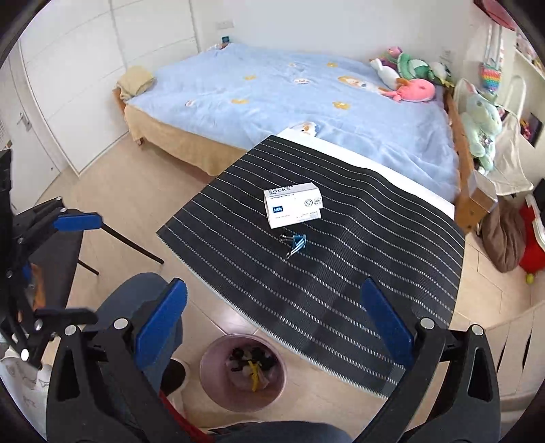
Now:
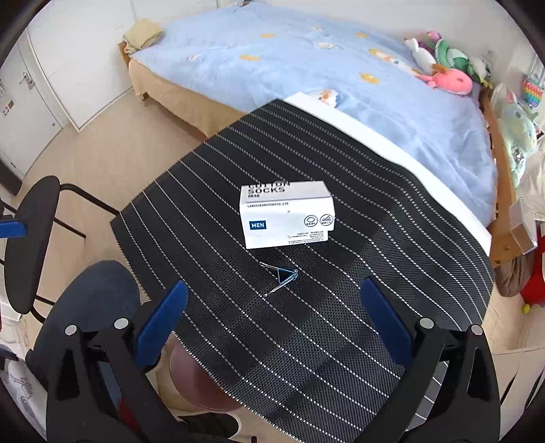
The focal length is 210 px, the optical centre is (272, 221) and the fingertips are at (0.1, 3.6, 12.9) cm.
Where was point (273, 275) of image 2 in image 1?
[290, 246]
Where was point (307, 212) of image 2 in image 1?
[305, 198]
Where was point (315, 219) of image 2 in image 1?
[311, 201]
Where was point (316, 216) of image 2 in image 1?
[311, 199]
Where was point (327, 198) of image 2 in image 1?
[317, 189]
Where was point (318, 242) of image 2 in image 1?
[315, 219]
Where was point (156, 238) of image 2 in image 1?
[201, 236]
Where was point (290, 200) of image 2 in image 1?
[295, 192]
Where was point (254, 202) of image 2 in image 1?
[274, 196]
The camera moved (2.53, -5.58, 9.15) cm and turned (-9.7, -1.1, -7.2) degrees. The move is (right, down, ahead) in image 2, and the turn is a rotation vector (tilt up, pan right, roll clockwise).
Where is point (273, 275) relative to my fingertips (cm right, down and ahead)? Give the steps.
Match in image 1: (290, 246)
Lens distortion: small
Corrected for the turn = (290, 246) rotated by (9.7, 1.1, 7.2) degrees = (293, 213)
Disparity in y = 213 − 275 = -62 px
Pixels from centre = 213 − 221 = -8 px
Depth = (focal length × move down − pixels from centre × move ahead) ÷ disparity = (210 × (-5.58) − (-8) × 9.15) ÷ (-62) = (-1171.8 − (-73.2)) ÷ (-62) = -1098.6 ÷ (-62) = 17.7 cm
Right of the camera = (x − centre x) × depth ÷ focal length = (273 − 272) × 17.7 ÷ 210 = 0.1 cm
Down from the camera = (y − centre y) × depth ÷ focal length = (275 − 221) × 17.7 ÷ 210 = 4.6 cm
From the fingertips = (right, down, depth) − fingertips = (0.1, 4.6, 17.7) − (0.1, 3.6, 12.9) = (0.0, 1.0, 4.8) cm
Would closing now pinch that exact spot? no
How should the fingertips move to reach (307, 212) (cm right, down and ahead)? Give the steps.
Match in image 1: (305, 198)
Lens distortion: small
Corrected for the turn = (305, 198) rotated by (9.7, 1.1, 7.2) degrees = (315, 166)
Disparity in y = 166 − 212 = -46 px
Pixels from centre = 166 − 221 = -55 px
Depth = (focal length × move down − pixels from centre × move ahead) ÷ disparity = (210 × (-5.58) − (-55) × 9.15) ÷ (-46) = (-1171.8 − (-503.25)) ÷ (-46) = -668.55 ÷ (-46) = 14.5 cm
Right of the camera = (x − centre x) × depth ÷ focal length = (307 − 272) × 14.5 ÷ 210 = 2.4 cm
Down from the camera = (y − centre y) × depth ÷ focal length = (212 − 221) × 14.5 ÷ 210 = -0.6 cm
From the fingertips = (right, down, depth) − fingertips = (2.4, -0.6, 14.5) − (0.1, 3.6, 12.9) = (2.3, -4.2, 1.6) cm
Would closing now pinch that exact spot? no
